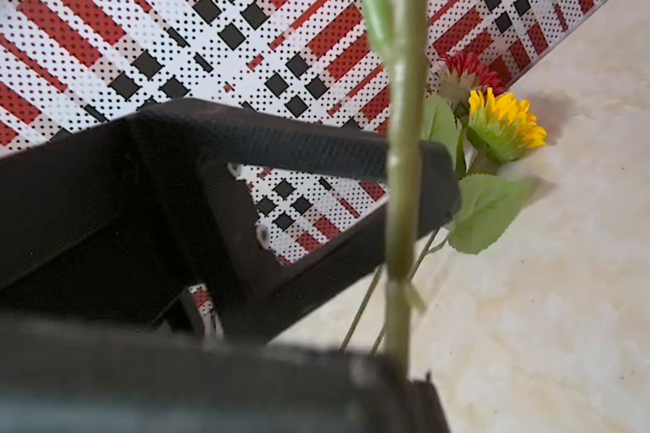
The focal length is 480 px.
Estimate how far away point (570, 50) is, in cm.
54.5
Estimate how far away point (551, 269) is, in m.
0.399
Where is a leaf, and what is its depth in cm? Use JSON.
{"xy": [494, 198], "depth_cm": 44.2}
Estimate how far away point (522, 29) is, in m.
0.618
